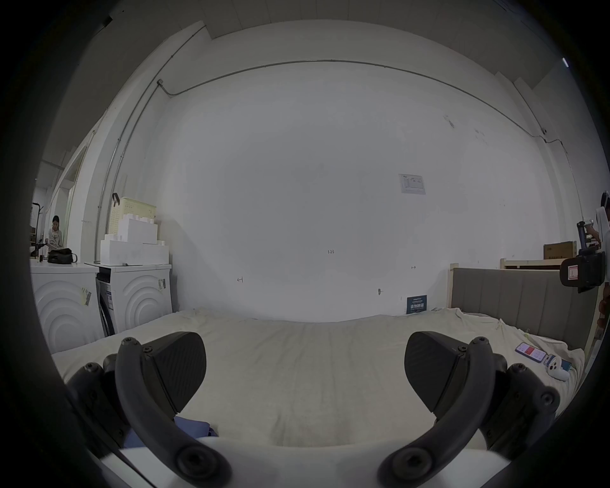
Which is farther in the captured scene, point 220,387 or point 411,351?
point 220,387

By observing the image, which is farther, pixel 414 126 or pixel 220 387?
pixel 414 126

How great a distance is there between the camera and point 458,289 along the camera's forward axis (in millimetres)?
921

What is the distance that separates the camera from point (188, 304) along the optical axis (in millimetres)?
1233

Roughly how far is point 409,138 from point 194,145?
1.964 meters

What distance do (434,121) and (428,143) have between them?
14.57 inches

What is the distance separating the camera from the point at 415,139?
1.202 m

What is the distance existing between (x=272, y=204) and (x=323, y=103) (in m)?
1.056

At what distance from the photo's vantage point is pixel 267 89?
1354 millimetres

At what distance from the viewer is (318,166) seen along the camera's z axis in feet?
4.068

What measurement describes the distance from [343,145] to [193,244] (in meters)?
1.412

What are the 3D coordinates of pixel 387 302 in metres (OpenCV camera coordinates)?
(0.565, 0.403, 1.127)

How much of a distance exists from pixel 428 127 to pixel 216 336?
229.0cm

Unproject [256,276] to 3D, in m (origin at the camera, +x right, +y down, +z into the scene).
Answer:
(-0.337, 0.225, 1.209)

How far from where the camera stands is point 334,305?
1151 mm

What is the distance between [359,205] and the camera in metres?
1.198

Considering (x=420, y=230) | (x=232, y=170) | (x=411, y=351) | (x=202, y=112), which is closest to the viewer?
(x=411, y=351)

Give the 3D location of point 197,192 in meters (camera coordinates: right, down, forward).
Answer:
(-0.914, -0.438, 1.306)

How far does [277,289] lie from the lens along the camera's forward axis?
1.189 m

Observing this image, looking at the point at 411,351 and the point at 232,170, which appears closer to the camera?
the point at 411,351

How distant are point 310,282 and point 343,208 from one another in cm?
55.1

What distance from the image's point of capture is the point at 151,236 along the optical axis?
1.002 meters

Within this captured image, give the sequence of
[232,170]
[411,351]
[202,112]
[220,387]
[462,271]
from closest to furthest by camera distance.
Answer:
[411,351] → [220,387] → [462,271] → [232,170] → [202,112]
